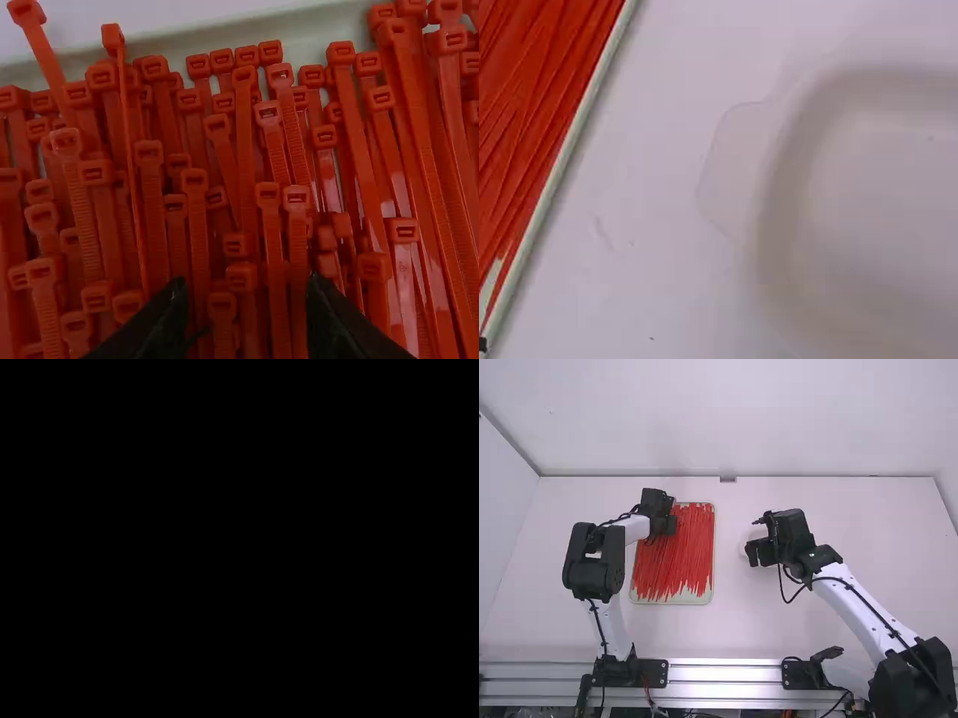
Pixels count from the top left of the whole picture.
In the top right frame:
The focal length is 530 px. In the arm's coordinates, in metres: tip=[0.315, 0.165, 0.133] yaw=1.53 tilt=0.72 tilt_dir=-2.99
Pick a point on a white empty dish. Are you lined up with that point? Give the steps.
White empty dish: pixel (947, 223)
Spot straight below the gripper: (795, 320)
Gap right in the image ≈ 0.073 m
Gap up in the image ≈ 0.044 m
Image right, in the arm's axes = (cos(yaw), sin(yaw)) = (cos(1.53), sin(1.53)) = (0.041, 0.999)
Image up, in the arm's axes = (-sin(yaw), cos(yaw)) = (-0.999, 0.041)
Move = gap right · image right + gap up · image up = 0.073 · (0.041, 0.999) + 0.044 · (-0.999, 0.041) = (-0.041, 0.075) m
New position = tip + move = (0.315, 0.165) + (-0.041, 0.075) = (0.274, 0.240) m
Distance to move = √((-0.041)² + 0.075²) = 0.085 m
Lined up (within 0.02 m)? 0.085 ≥ 0.02, so no
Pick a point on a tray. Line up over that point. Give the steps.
Tray: pixel (527, 100)
Spot straight below the gripper: (795, 320)
Gap right in the image ≈ -0.143 m
Gap up in the image ≈ 0.117 m
Image right, in the arm's axes = (cos(yaw), sin(yaw)) = (cos(1.53), sin(1.53)) = (0.041, 0.999)
Image up, in the arm's axes = (-sin(yaw), cos(yaw)) = (-0.999, 0.041)
Move = gap right · image right + gap up · image up = -0.143 · (0.041, 0.999) + 0.117 · (-0.999, 0.041) = (-0.123, -0.138) m
New position = tip + move = (0.315, 0.165) + (-0.123, -0.138) = (0.192, 0.027) m
Distance to move = √((-0.123)² + (-0.138)²) = 0.185 m
Already lined up (within 0.02 m)? 0.185 ≥ 0.02, so no
